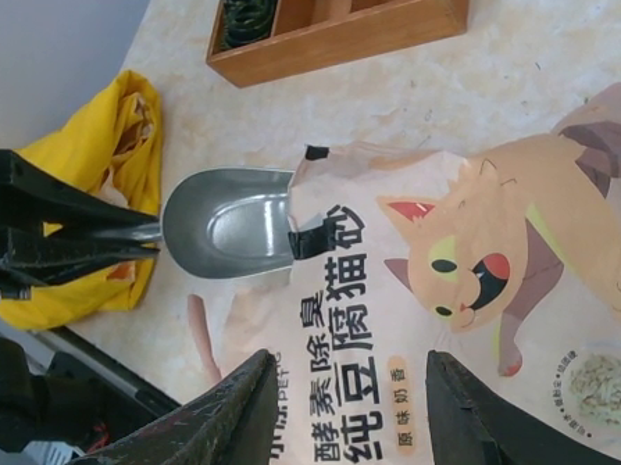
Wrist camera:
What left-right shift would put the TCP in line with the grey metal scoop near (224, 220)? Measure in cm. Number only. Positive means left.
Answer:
10.4
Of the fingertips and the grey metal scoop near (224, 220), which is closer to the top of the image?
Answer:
the grey metal scoop near (224, 220)
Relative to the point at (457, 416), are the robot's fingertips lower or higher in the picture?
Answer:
higher
